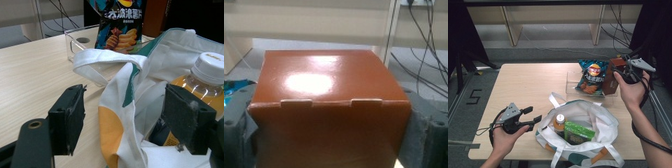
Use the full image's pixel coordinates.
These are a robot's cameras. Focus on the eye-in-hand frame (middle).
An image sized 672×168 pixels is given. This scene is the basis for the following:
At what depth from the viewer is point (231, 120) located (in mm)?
69

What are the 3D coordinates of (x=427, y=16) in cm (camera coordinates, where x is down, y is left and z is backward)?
(-38.1, -51.2, -143.6)

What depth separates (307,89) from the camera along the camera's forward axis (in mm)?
82

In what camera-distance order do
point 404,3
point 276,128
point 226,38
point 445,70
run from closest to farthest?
1. point 276,128
2. point 404,3
3. point 226,38
4. point 445,70

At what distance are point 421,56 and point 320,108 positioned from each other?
2.201 metres

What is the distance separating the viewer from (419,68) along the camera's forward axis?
2027 mm

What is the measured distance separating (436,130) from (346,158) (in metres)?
0.033

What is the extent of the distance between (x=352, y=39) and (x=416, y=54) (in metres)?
0.812

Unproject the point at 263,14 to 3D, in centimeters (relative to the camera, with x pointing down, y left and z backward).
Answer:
(-44.4, 46.1, -147.0)

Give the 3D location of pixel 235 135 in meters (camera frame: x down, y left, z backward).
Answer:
(0.015, 0.030, -0.067)

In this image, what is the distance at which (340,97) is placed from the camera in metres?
0.080

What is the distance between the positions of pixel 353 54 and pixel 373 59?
0.033 feet

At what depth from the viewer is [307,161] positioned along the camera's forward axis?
88 millimetres

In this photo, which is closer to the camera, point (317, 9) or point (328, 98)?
point (328, 98)

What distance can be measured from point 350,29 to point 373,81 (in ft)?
4.854

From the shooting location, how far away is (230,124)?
0.068 metres

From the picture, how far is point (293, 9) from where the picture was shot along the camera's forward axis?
57.10 inches

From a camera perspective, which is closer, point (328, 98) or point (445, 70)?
point (328, 98)

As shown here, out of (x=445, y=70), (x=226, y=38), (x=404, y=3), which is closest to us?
(x=404, y=3)

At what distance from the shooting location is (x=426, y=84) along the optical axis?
1.822 meters

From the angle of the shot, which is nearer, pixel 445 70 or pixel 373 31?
pixel 373 31

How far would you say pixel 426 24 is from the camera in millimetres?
1462

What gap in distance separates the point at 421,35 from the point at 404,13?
17.1cm
